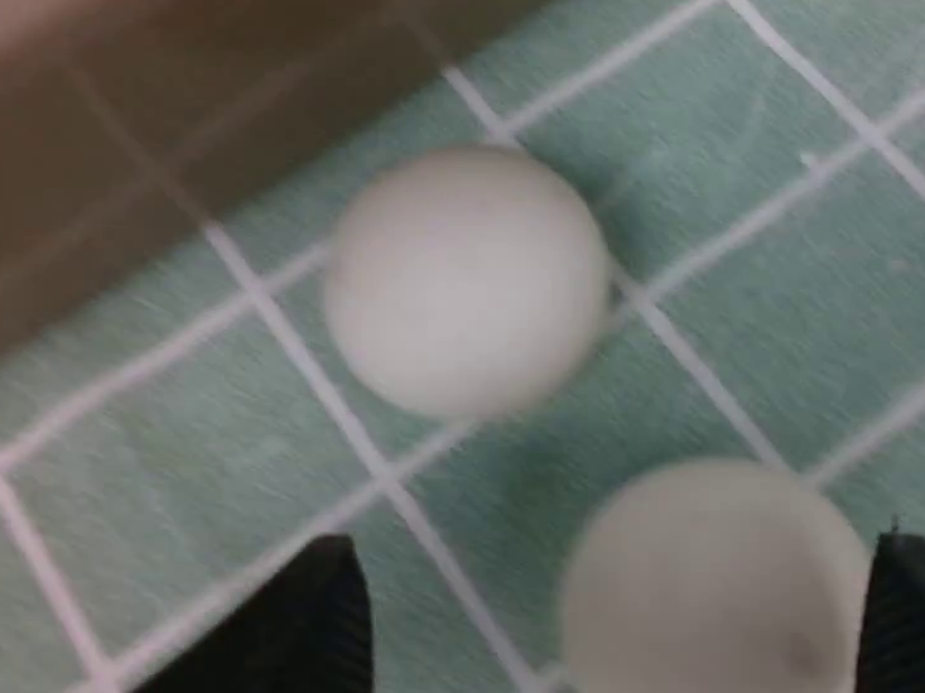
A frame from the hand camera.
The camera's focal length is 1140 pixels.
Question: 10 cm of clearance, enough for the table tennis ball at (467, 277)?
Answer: Yes.

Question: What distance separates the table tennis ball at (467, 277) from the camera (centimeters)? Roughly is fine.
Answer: 15 cm.

